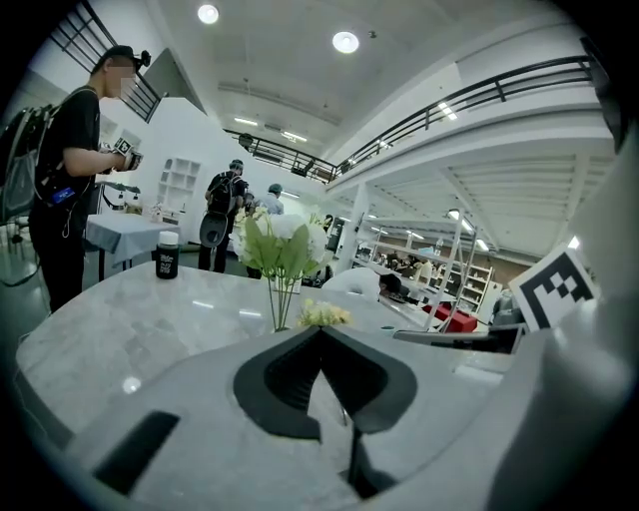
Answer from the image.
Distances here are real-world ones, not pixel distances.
Determine the distance from the spot at 294,223 to the spot at 252,284.
=> Approximately 1.8 ft
Determine the distance from the spot at 291,277 to the spot at 195,150.
=> Approximately 13.0 ft
Determine the distance from the spot at 192,175 to the spot at 199,198.
=> Approximately 1.7 ft
which is deeper the spot at 252,284 or the spot at 291,277
=> The spot at 252,284
From the camera's viewpoint, is the spot at 294,223 closer in than the spot at 192,175? Return a boolean.
=> True
